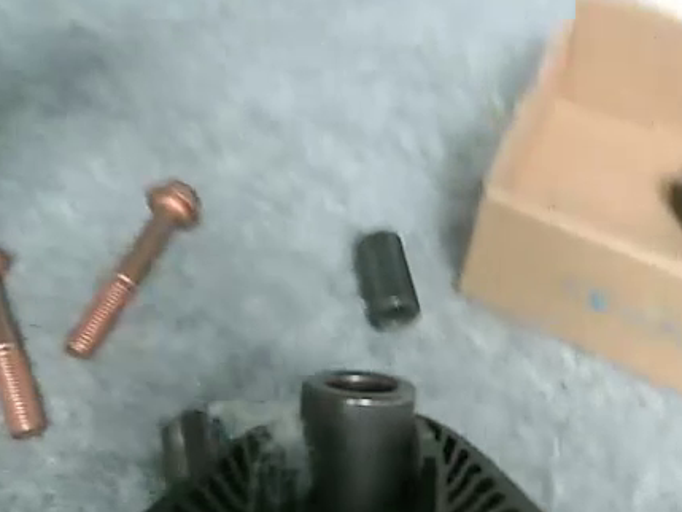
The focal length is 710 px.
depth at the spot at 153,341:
24 cm
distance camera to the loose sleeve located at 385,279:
25 cm
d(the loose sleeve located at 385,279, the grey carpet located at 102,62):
17 cm
